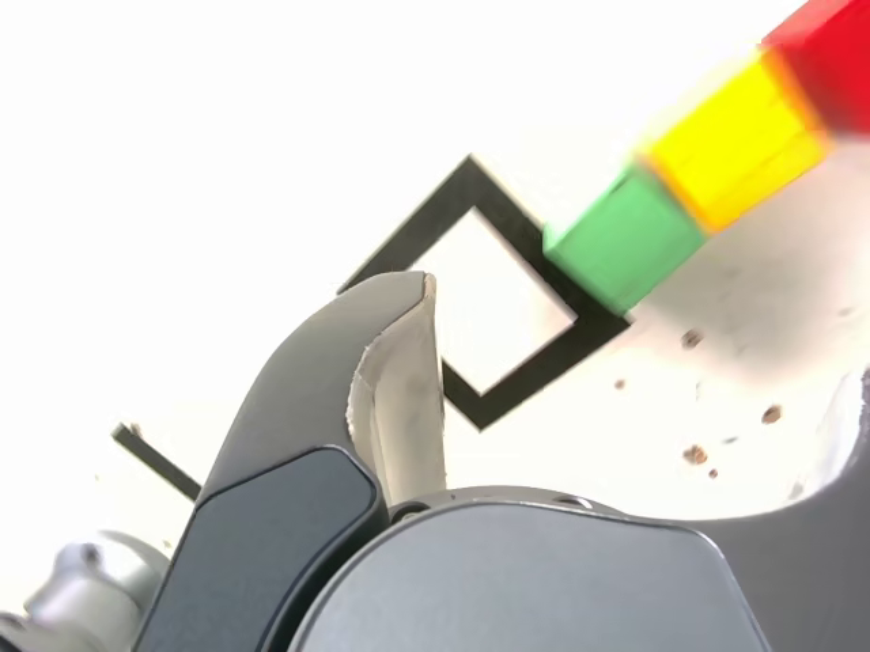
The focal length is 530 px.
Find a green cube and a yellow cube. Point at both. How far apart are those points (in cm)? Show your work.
Green cube: pixel (635, 234), depth ≈ 18.8 cm
Yellow cube: pixel (753, 136), depth ≈ 16.5 cm
Gap in the image plane ≈ 4.0 cm
Depth gap = 18.8 − 16.5 = 2.3 cm
Total distance = √(gap in the image plane² + depth gap²) = √(4.0² + 2.3²) = 4.6 cm
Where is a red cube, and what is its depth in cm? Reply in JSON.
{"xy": [823, 41], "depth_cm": 15.5}
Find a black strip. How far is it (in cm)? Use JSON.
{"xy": [140, 448], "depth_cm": 33.7}
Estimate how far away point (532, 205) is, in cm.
22.8
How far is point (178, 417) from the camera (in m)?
0.319
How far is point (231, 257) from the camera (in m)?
0.266
